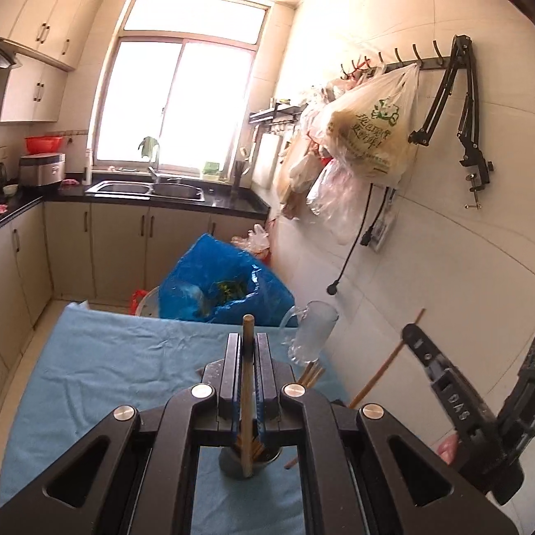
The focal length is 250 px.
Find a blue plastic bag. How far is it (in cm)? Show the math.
Location: (221, 284)
Endpoints: (167, 275), (284, 284)
Apparent span = sqrt((284 - 167)^2 + (284 - 275)^2) = 117 px
True span: about 41.5 cm
Depth = focal length * true span / apparent span = 250 * 41.5 / 117 = 88.7 cm
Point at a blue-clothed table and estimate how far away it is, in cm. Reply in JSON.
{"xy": [106, 371], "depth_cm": 43.5}
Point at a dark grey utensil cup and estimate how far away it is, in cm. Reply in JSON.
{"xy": [231, 464], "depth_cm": 29.5}
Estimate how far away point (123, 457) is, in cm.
4.9
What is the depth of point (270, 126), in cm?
153.2
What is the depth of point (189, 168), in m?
1.870
